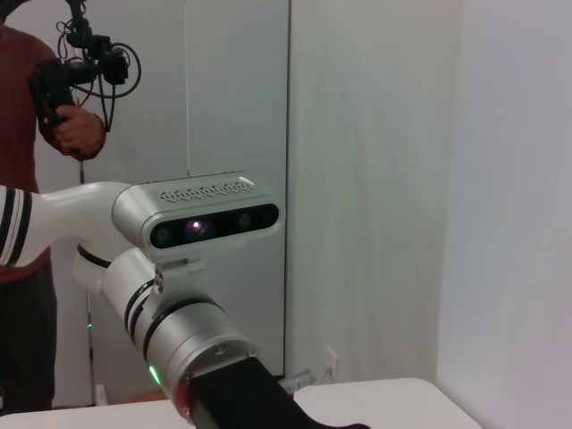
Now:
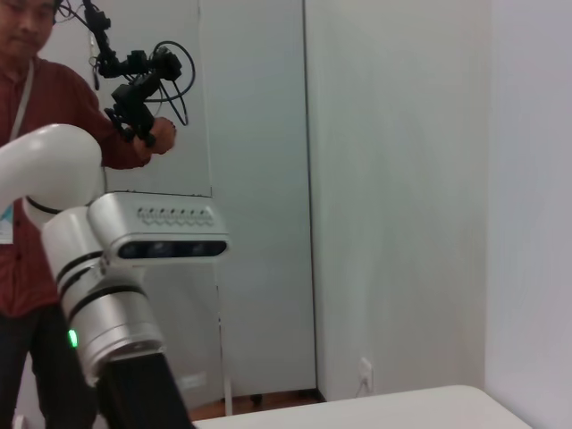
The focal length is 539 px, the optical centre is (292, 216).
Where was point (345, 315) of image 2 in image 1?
[314, 305]
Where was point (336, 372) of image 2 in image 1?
[303, 360]
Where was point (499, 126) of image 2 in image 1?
[461, 134]
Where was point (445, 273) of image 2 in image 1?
[409, 269]
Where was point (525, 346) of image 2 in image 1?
[473, 343]
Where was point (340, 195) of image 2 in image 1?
[316, 188]
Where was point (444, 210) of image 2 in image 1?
[412, 209]
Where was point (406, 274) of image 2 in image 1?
[373, 269]
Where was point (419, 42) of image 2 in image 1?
[398, 44]
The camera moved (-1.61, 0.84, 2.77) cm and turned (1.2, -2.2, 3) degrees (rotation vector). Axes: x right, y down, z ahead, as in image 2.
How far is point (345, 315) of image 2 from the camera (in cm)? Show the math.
Same point in image 1: (314, 305)
Lens distortion: small
With the camera's turn undone = (314, 305) rotated by (-1.2, 2.2, -3) degrees = (340, 315)
Parallax in x = 340 − 345 = -5 px, too small to triangulate
Depth ≈ 192.0 cm
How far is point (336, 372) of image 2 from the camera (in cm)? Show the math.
Same point in image 1: (303, 360)
Lens distortion: small
With the camera's turn undone = (303, 360) rotated by (-1.2, 2.2, -3) degrees = (332, 371)
Parallax in x = 332 − 336 = -4 px, too small to triangulate
Depth ≈ 207.2 cm
